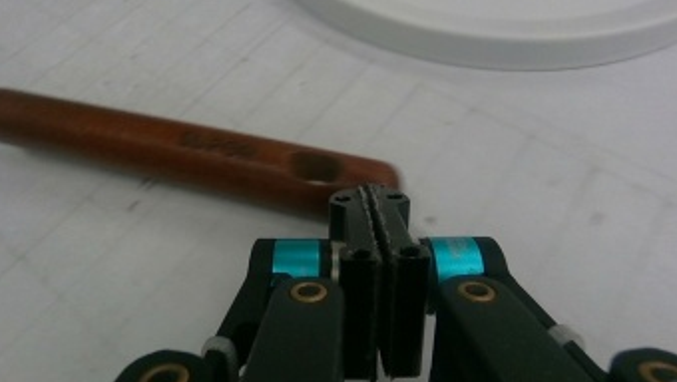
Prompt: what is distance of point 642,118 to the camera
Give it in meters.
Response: 0.138 m or so.

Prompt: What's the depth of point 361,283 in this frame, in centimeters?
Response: About 7.1 cm from the camera.

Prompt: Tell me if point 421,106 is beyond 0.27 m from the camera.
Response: Nope.

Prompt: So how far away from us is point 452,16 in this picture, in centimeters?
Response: I'd estimate 14.8 cm.

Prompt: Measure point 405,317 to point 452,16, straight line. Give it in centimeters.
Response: Looks like 11.3 cm.

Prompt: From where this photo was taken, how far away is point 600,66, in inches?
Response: 5.9 in, roughly.

